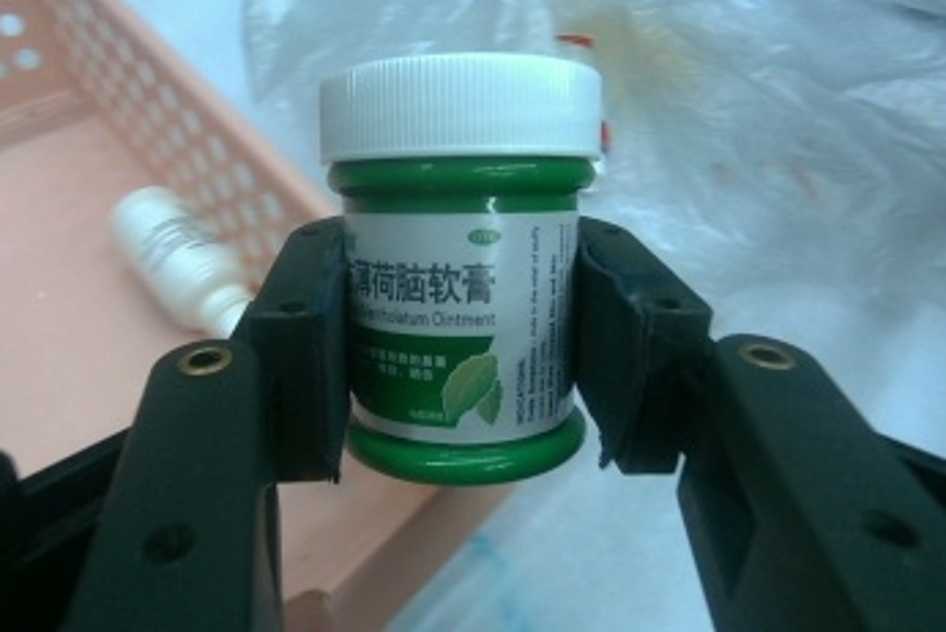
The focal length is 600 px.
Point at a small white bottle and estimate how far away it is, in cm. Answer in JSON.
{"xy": [173, 255], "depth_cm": 20.3}
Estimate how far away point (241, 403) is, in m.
0.07
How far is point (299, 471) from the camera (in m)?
0.08
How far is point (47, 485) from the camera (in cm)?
6.6
